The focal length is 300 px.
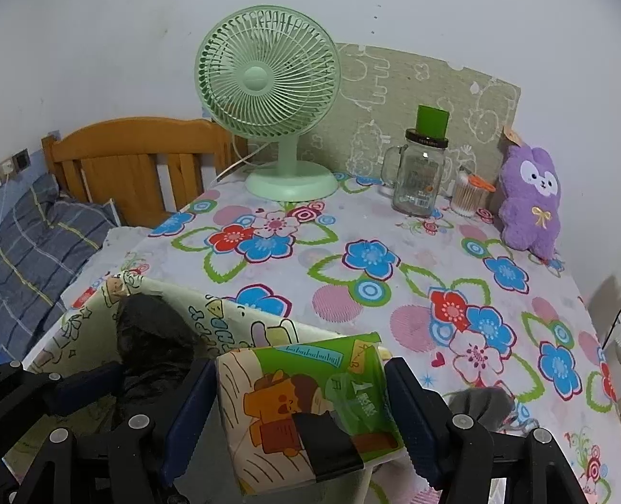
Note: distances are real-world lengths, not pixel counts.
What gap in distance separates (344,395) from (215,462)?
0.444 feet

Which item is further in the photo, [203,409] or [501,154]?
[501,154]

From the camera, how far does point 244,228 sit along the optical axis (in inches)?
16.47

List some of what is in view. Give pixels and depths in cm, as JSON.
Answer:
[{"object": "tabletop", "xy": [399, 265], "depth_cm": 36.5}, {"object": "jar", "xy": [420, 181], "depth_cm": 44.3}, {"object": "tissue pack", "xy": [308, 413], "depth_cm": 8.9}]

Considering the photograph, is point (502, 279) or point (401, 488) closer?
point (401, 488)

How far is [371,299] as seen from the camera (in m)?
0.313

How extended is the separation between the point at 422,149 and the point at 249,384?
43.3cm

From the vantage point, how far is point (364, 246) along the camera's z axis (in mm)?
395

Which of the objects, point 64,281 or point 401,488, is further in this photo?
point 64,281

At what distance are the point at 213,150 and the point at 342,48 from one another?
364 millimetres

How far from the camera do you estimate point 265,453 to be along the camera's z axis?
75mm

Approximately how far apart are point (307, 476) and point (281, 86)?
405mm

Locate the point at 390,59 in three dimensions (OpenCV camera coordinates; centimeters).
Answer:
(15.4, -37.6, 46.4)

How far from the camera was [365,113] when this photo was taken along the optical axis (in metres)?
0.542

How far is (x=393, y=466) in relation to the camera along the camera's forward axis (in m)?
0.168

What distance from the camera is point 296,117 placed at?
1.282 ft

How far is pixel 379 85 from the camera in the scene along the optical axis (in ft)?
1.649

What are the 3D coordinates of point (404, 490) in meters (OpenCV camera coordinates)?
(0.071, 0.167, 0.151)
